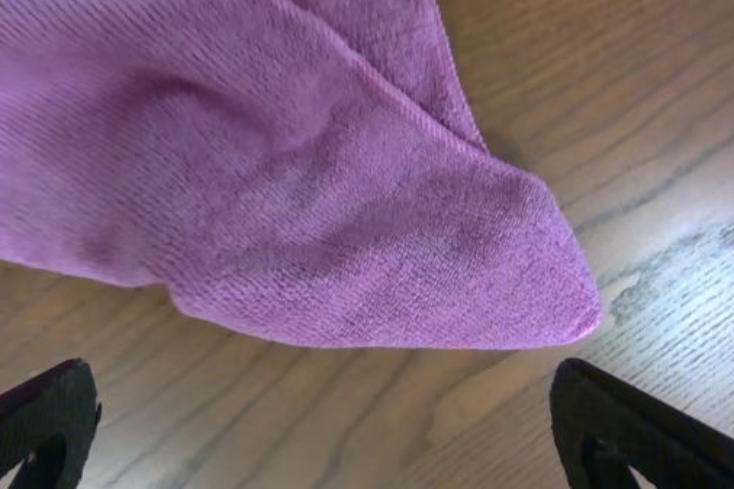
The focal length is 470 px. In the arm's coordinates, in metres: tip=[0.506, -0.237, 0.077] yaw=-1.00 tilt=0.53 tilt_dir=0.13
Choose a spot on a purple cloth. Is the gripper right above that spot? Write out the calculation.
Purple cloth: at (193, 131)
Going straight down, the gripper lands at: (272, 341)
Offset right in the image ≈ -0.026 m
Offset up in the image ≈ 0.067 m
Image right, in the arm's axes = (cos(yaw), sin(yaw)) = (cos(-1.00), sin(-1.00)) = (0.540, -0.841)
Image up, in the arm's axes = (-sin(yaw), cos(yaw)) = (0.841, 0.540)
Move = offset right × image right + offset up × image up = -0.026 × (0.540, -0.841) + 0.067 × (0.841, 0.540) = (0.042, 0.058) m
Goal = tip + move = (0.506, -0.237) + (0.042, 0.058) = (0.548, -0.179) m
Distance to move = √(0.042² + 0.058²) = 0.072 m
Lined up (within 0.02 m)? 0.072 ≥ 0.02, so no
